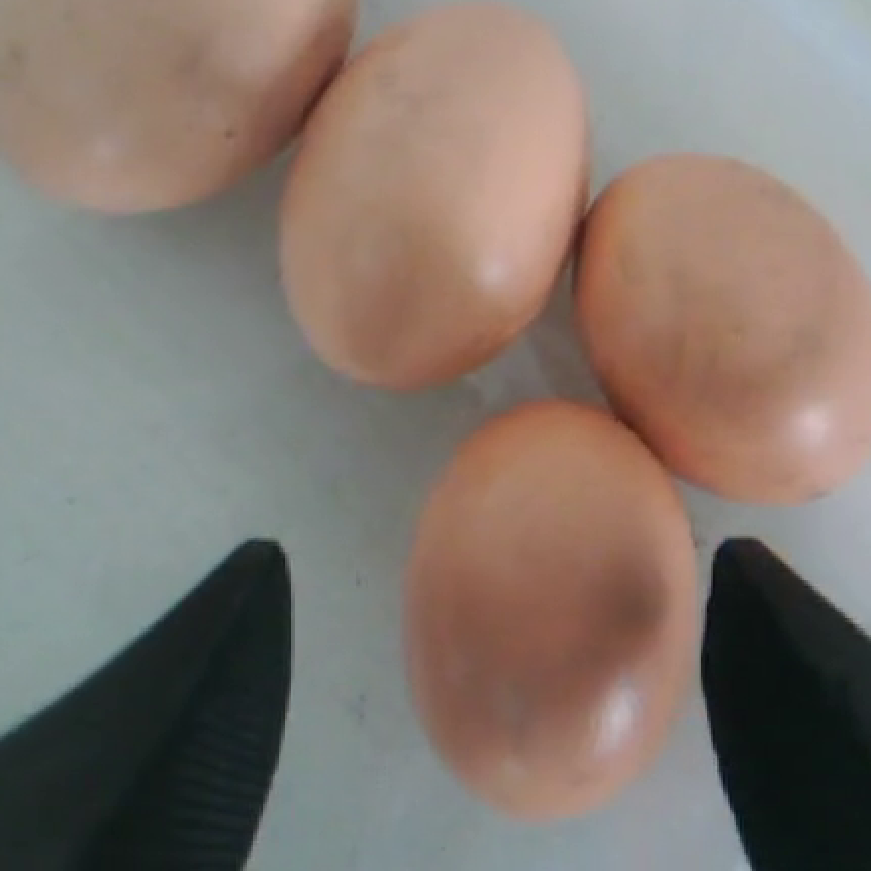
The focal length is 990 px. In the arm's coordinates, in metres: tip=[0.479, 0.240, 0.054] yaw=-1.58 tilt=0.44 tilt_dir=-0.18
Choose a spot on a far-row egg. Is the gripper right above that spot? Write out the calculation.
Far-row egg: pixel (552, 609)
Where the gripper would land: (508, 599)
Offset right in the picture: about 0.006 m
Offset up in the picture: about -0.001 m
Picture right, in the arm's axes = (cos(yaw), sin(yaw)) = (cos(-1.58), sin(-1.58)) = (-0.009, -1.000)
Picture up, in the arm's axes = (-sin(yaw), cos(yaw)) = (1.000, -0.009)
Move = offset right * picture right + offset up * picture up = 0.006 * (-0.009, -1.000) + (-0.001) * (1.000, -0.009) = (-0.001, -0.006) m
Target = tip + move = (0.479, 0.240) + (-0.001, -0.006) = (0.478, 0.234) m
Length of the move = sqrt((-0.001)^2 + (-0.006)^2) = 0.006 m
Lined up (within 0.02 m)? 0.006 < 0.02, so yes
